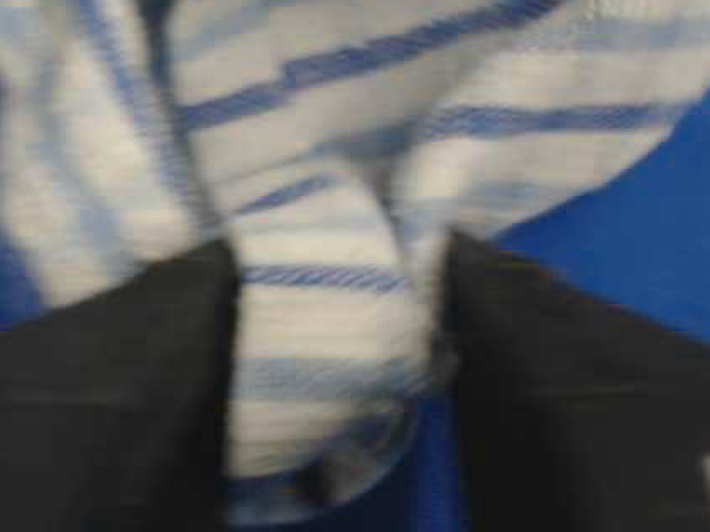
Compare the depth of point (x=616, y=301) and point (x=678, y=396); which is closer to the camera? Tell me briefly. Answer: Point (x=678, y=396) is nearer.
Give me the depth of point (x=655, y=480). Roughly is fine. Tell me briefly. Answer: Around 88 mm.
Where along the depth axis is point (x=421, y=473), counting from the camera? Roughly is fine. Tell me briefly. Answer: Estimated at 157 mm.
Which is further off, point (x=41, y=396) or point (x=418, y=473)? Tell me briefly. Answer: Farther: point (x=418, y=473)
